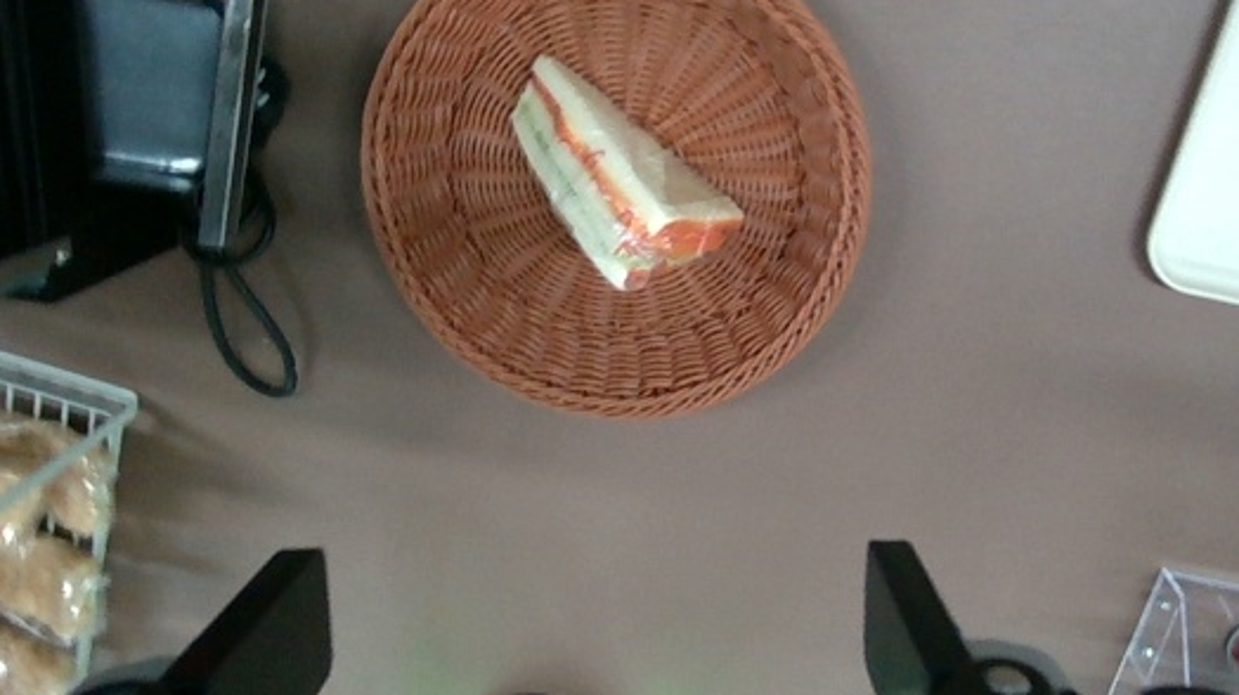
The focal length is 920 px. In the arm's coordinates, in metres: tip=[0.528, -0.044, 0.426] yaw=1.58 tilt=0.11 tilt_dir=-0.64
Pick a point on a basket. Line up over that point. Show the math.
Basket: pixel (615, 166)
Where the gripper would land: (743, 168)
Gap right in the picture ≈ -0.062 m
Gap up in the picture ≈ 0.016 m
Picture right, in the arm's axes = (cos(yaw), sin(yaw)) = (cos(1.58), sin(1.58)) = (-0.009, 1.000)
Picture up, in the arm's axes = (-sin(yaw), cos(yaw)) = (-1.000, -0.009)
Move = gap right × picture right + gap up × picture up = -0.062 × (-0.009, 1.000) + 0.016 × (-1.000, -0.009) = (-0.015, -0.062) m
Goal = tip + move = (0.528, -0.044) + (-0.015, -0.062) = (0.513, -0.106) m
Distance to move = √((-0.015)² + (-0.062)²) = 0.064 m
Lined up already (within 0.02 m)? 0.064 ≥ 0.02, so no
